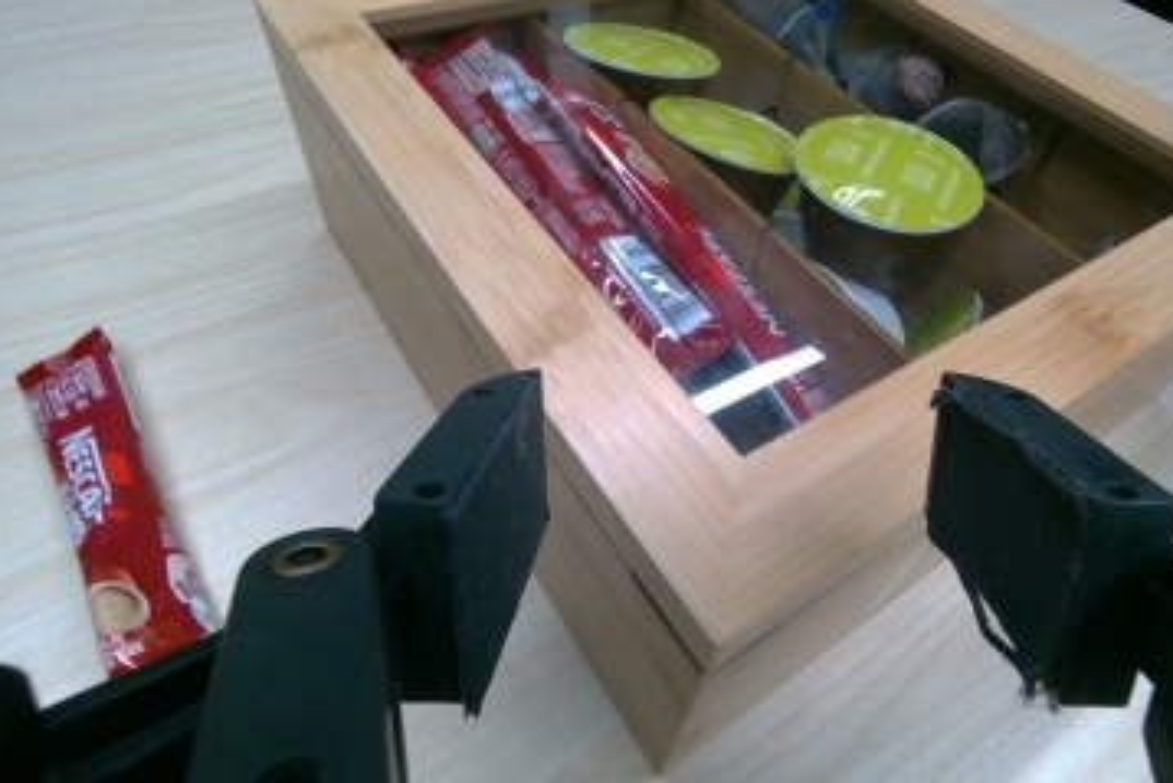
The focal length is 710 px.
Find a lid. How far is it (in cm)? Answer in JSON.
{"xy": [886, 171], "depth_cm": 19.5}
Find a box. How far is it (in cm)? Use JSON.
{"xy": [725, 548], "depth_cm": 11.4}
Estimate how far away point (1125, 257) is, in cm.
17.1
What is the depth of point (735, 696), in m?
0.148
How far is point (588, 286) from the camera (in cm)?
14.5
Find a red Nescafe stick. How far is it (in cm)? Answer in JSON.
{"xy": [152, 617], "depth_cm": 16.4}
